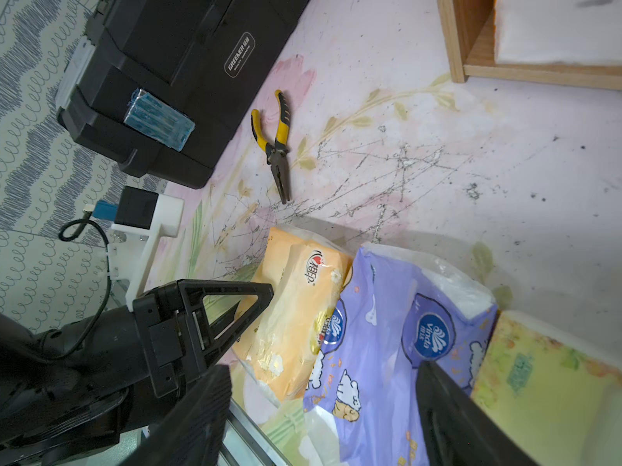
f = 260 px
Q1. How should I move, left or right, to get my gripper in line with the lavender pack seen at column 387, row 343?
a) left
b) right
A1. b

Q2. Advance the TCP 27 mm along its approach direction: would it remain short of the lavender pack seen at column 387, row 343?
a) No
b) Yes
A2. b

